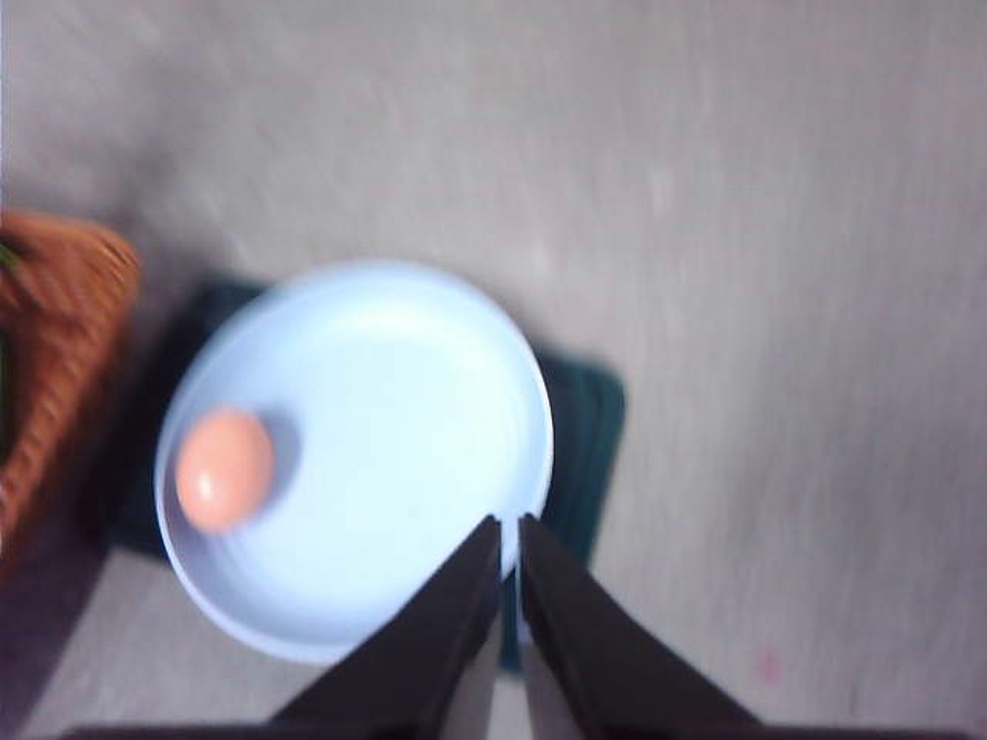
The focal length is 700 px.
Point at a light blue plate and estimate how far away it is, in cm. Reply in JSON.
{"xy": [395, 389], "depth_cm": 38.1}
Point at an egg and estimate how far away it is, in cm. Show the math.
Position in the image: (224, 470)
Edges: (225, 409), (225, 529)
Size in pixels = 529 - 409 = 120 px
Physical size ≈ 5.8 cm
Distance from the camera = focal length * physical size / size in pixels = 700 * 5.8 / 120 = 33.8 cm
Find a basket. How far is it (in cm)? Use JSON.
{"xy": [67, 301], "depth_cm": 40.9}
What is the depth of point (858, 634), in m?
0.32
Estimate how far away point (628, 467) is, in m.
0.36
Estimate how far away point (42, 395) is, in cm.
39.9
